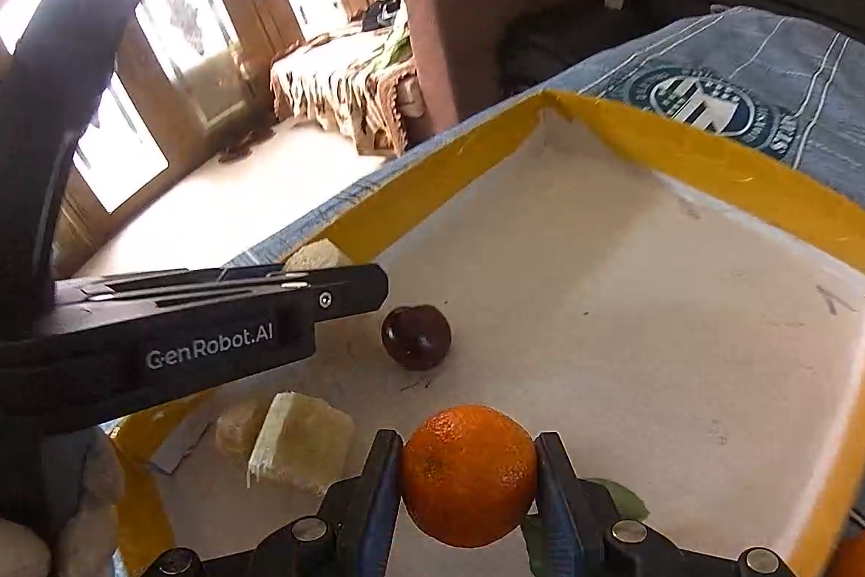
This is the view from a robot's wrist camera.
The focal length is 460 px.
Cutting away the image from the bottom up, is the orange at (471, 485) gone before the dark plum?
Yes
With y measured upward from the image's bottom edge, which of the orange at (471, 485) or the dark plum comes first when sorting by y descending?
The dark plum
